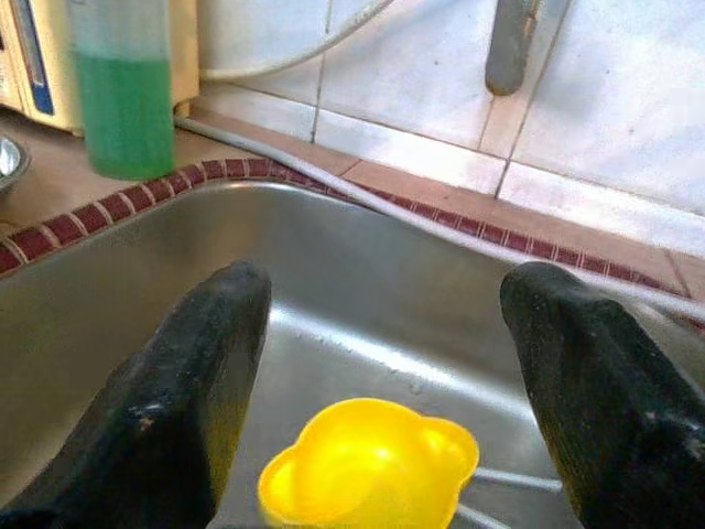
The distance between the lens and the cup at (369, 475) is 31.2 centimeters.
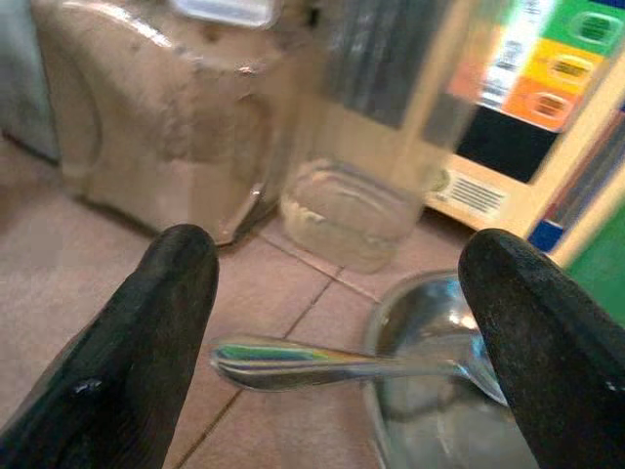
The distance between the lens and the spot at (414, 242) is 26.5 centimeters.
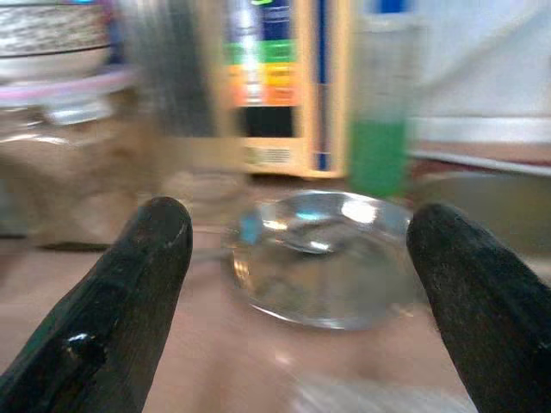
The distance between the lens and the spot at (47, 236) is 30.6 centimeters.
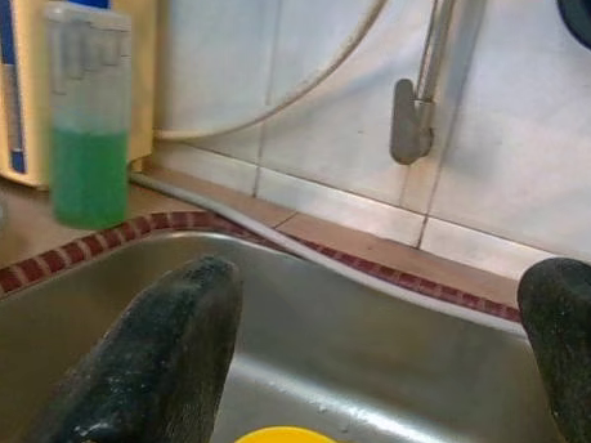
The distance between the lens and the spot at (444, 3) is 41.8 centimeters.
